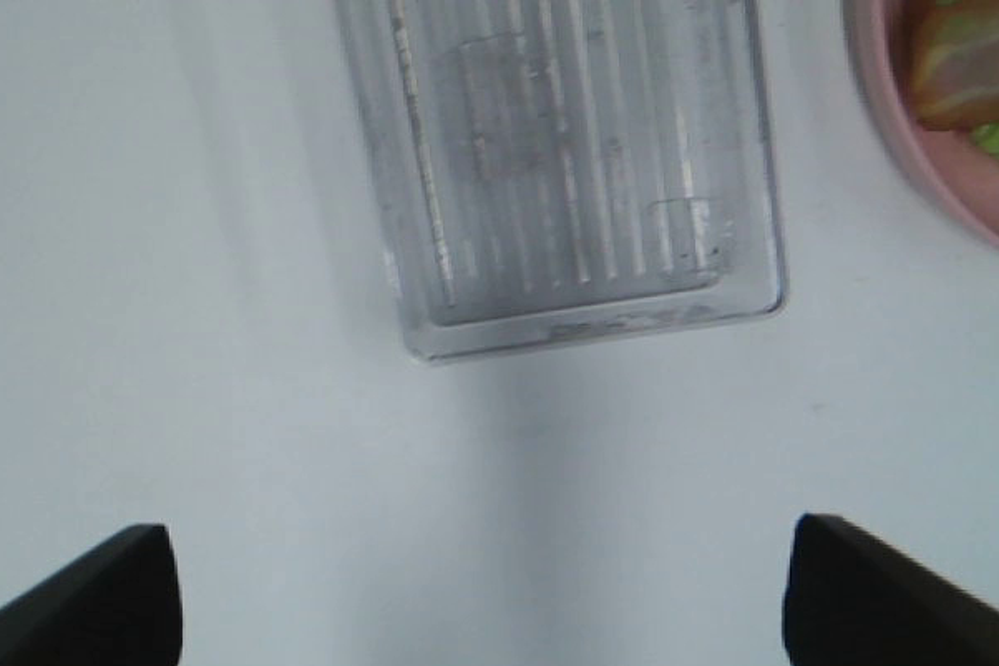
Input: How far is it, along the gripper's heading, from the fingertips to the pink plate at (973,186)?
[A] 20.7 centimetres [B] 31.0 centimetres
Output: A
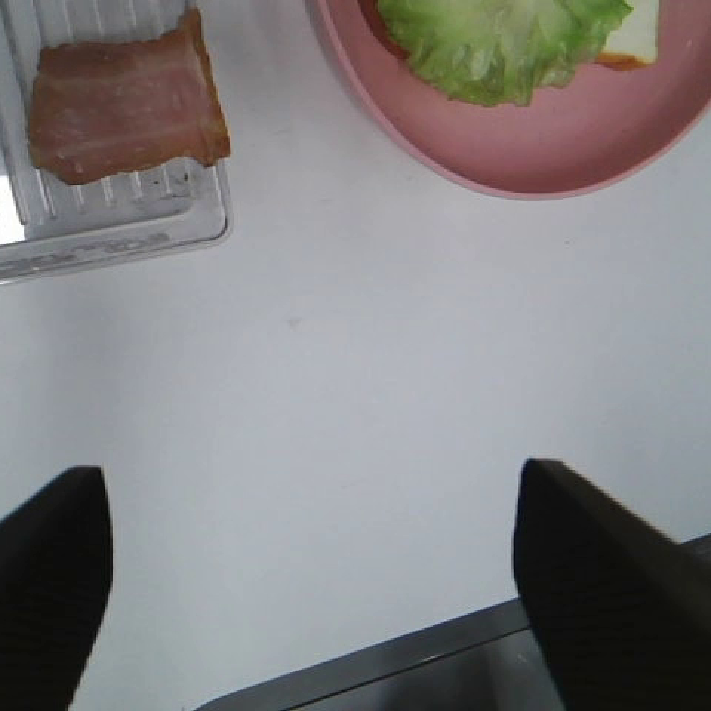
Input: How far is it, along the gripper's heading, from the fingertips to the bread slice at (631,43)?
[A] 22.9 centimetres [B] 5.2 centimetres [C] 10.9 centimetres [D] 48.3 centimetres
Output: A
